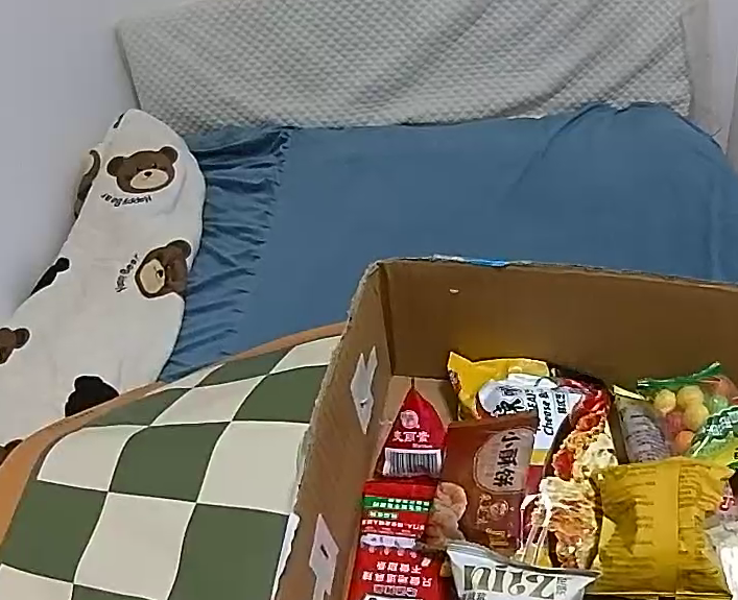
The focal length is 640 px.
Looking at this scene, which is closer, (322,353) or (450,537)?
(450,537)

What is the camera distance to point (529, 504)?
34.9 centimetres

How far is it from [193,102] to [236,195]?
1.457 feet

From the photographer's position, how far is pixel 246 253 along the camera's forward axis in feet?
4.446

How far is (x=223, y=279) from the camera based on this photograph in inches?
51.19

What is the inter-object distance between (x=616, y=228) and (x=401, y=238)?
0.432 m

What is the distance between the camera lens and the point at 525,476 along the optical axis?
34.4 cm

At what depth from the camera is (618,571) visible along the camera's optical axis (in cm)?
29.7

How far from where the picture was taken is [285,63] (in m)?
1.709

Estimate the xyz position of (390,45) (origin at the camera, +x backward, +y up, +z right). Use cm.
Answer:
(-166.0, 70.3, 4.0)

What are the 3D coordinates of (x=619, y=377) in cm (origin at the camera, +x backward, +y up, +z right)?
(-43.7, -5.2, 18.1)

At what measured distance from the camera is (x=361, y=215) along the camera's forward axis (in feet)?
4.552

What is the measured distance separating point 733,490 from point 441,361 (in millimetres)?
226

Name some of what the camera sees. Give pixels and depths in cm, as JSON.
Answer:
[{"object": "dozen snack packets", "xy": [658, 536], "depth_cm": 29.1}]

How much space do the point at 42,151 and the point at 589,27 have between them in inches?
55.23

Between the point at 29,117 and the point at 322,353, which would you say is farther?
the point at 29,117

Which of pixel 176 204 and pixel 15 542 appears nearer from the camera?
pixel 15 542

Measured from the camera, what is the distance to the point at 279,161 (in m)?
1.644
